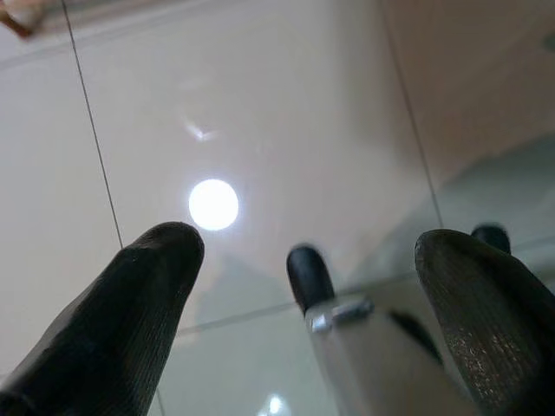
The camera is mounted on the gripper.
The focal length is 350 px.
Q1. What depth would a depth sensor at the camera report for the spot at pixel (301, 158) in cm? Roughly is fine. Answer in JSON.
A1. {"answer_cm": 64}

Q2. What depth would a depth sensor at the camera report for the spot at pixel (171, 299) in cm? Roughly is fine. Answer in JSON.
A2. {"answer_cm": 8}

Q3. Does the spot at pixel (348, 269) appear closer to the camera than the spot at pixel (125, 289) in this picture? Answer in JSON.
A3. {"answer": false}

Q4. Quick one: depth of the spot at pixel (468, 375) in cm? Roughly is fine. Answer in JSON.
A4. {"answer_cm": 8}

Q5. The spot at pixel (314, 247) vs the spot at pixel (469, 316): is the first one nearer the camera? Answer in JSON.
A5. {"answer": false}

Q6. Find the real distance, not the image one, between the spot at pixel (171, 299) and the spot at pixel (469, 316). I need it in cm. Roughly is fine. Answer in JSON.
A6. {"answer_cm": 7}

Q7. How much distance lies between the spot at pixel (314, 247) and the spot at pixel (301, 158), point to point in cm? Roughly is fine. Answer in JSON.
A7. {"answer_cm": 16}

